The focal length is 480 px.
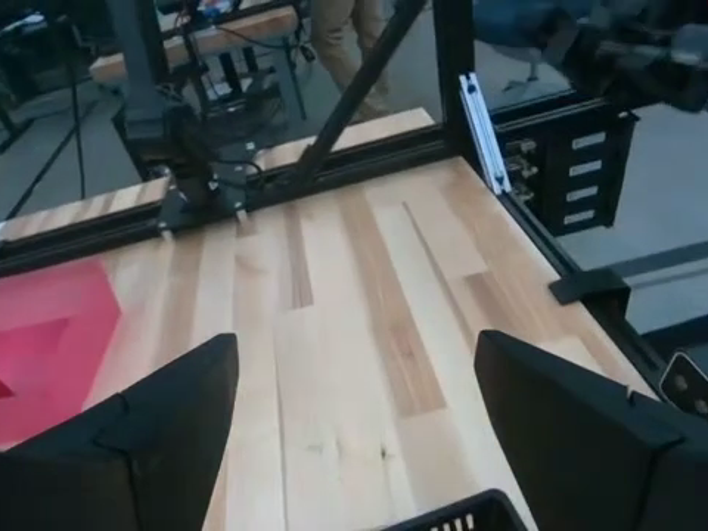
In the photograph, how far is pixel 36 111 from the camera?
4.36 meters

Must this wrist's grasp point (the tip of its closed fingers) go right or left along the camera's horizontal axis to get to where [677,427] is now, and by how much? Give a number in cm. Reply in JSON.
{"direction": "right", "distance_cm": 4.0}

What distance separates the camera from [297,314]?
0.49m

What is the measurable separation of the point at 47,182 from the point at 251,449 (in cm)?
345.8

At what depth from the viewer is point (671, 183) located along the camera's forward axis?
1919 mm

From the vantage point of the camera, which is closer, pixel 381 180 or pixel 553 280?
pixel 553 280

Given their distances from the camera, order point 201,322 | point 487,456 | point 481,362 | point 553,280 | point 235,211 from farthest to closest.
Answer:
point 235,211 > point 201,322 > point 553,280 > point 487,456 > point 481,362

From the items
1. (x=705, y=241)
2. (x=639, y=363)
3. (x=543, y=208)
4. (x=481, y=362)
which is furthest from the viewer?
(x=705, y=241)

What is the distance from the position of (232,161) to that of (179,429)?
0.69m

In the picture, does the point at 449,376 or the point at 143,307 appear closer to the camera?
the point at 449,376

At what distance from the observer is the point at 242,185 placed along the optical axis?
670mm

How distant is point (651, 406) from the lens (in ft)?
0.23

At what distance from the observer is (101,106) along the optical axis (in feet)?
13.39

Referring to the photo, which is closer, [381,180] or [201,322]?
[201,322]

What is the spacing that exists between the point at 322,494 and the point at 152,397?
310mm

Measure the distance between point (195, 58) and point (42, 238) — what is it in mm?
1277

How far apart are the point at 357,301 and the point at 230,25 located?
1.60 m

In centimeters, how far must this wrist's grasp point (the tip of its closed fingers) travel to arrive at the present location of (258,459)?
30.5

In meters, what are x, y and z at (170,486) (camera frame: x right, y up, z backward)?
(-0.027, -0.032, -0.067)

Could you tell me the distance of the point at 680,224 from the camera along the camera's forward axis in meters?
1.73

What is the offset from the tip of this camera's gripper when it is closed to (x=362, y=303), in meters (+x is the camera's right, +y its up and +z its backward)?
(0.005, -0.018, -0.379)

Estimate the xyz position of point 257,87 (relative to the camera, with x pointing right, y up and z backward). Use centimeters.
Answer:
(-62.7, 114.8, -305.4)

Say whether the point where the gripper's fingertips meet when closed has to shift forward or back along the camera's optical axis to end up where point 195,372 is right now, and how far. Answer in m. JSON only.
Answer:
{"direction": "back", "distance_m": 0.031}

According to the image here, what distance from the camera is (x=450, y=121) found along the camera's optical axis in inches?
25.56

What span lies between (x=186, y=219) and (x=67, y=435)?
63.3cm

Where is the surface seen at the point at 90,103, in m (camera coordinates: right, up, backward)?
(-2.357, 1.448, -4.109)

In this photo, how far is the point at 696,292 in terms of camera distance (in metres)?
1.49
